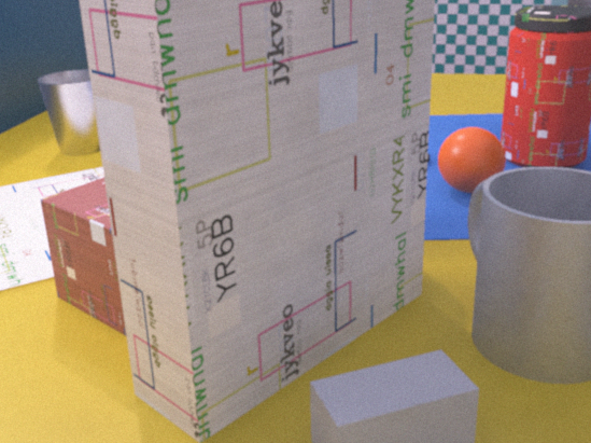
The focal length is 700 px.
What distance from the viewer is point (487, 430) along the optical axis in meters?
0.35

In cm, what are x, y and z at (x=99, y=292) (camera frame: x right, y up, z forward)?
(-12.1, -4.4, 43.1)

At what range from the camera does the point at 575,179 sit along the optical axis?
0.41 metres

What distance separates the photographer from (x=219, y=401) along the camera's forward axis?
34.4 cm

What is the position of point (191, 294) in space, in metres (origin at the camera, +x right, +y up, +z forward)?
(-0.046, -0.032, 0.310)

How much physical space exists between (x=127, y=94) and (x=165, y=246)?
0.221 ft

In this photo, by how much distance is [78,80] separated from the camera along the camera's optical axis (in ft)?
2.51

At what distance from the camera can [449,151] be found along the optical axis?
593 mm

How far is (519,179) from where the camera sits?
16.10 inches

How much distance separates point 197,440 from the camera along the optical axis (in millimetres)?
343

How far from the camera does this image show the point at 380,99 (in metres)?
0.37

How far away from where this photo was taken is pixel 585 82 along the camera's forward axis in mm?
624

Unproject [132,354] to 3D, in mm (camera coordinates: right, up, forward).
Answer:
(-84, -68, 363)
